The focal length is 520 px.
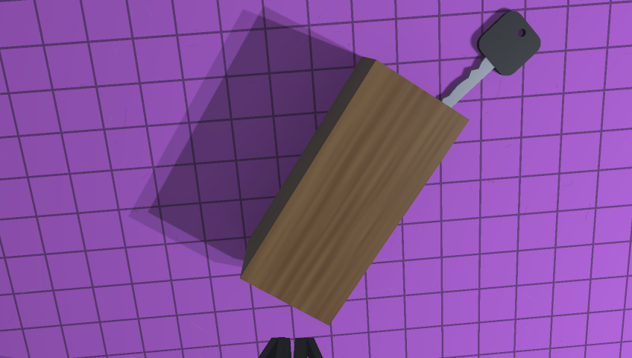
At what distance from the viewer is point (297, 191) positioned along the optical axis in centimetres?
22.6

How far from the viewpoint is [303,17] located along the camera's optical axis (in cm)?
25.2

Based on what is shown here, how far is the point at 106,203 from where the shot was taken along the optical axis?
272mm

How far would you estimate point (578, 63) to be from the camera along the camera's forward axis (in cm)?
26.4

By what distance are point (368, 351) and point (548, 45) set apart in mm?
193

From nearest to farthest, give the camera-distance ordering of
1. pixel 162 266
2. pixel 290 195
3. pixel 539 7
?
pixel 290 195 → pixel 539 7 → pixel 162 266

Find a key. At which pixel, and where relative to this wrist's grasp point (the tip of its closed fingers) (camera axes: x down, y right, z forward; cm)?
[499,52], offset (-10.2, 9.7, 13.8)

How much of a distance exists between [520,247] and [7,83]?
281 mm

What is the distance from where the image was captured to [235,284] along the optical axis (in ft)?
0.942

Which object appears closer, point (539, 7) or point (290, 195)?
point (290, 195)

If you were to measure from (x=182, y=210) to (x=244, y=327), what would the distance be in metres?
0.076

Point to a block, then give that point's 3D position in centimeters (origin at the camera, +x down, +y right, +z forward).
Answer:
(349,189), at (0.5, 1.5, 22.7)

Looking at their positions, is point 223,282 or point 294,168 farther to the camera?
point 223,282

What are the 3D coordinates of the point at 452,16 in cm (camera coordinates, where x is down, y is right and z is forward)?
(-8.0, 6.7, 25.5)

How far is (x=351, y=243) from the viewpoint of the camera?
23.4 cm

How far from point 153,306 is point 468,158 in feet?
0.626

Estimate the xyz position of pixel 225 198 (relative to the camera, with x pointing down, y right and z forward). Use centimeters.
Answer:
(1.0, -4.8, 27.4)

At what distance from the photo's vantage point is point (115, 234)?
0.276 metres

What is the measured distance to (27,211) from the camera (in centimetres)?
27.1
